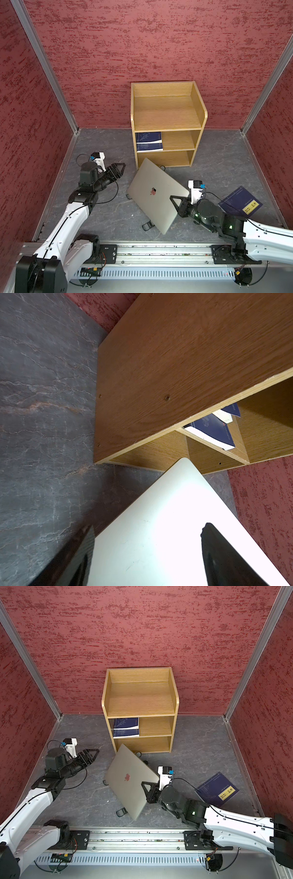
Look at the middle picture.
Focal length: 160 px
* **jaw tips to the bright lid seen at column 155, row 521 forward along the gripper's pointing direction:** 0.065 m.
